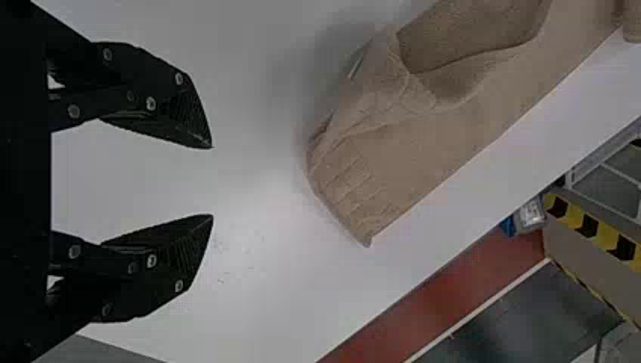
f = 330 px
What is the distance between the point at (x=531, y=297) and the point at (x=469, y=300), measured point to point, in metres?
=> 0.861
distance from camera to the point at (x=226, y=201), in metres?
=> 0.321
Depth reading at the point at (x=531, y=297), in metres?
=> 2.919
